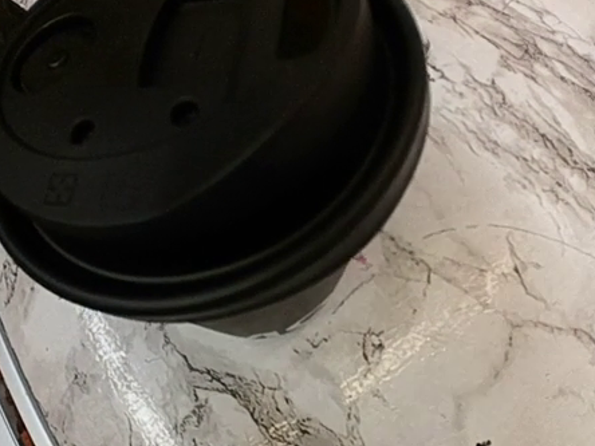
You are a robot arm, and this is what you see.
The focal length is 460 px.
Camera-to-spot at (540, 431) range in centimetres? Answer: 15.0 cm.
Camera-to-spot at (417, 231) range in centimetres? Answer: 18.4 cm.
Camera-to-spot at (452, 264) range in centimetres? Answer: 17.8 cm.
Camera-to-spot at (22, 389) range in centimetres? Answer: 16.8 cm.
Camera-to-spot at (85, 371) range in centimetres? Answer: 16.8 cm.
Camera-to-spot at (390, 292) range in centimetres? Answer: 17.5 cm.
Is the spot at (531, 267) less than 7.6 cm out from the lens? Answer: No.
